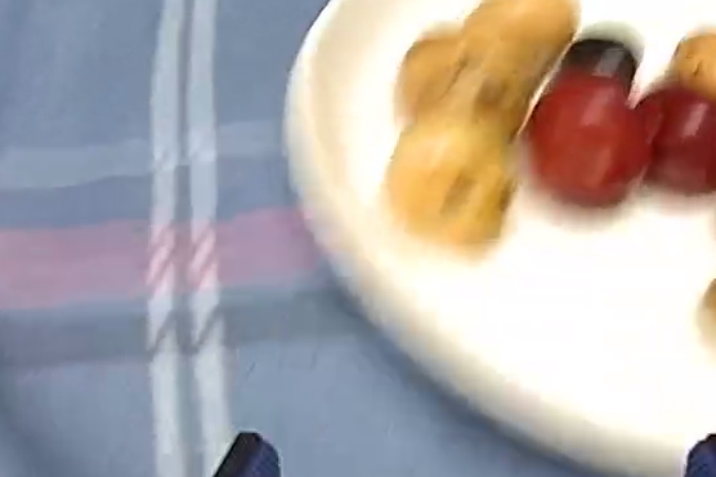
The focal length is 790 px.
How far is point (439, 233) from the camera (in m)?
0.224
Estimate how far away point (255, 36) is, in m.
0.297
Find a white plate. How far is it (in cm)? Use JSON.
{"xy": [568, 333], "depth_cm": 23.0}
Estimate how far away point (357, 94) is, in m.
0.257
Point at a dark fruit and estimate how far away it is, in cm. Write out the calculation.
Position in the image: (697, 141)
Endpoints: (685, 89), (702, 192)
Size in the image = √((702 − 685)² + (192 − 89)²) = 104 px
Real size ≈ 3.4 cm
Depth = focal length × real size ÷ size in the image = 790 × 3.4 ÷ 104 = 25.8 cm
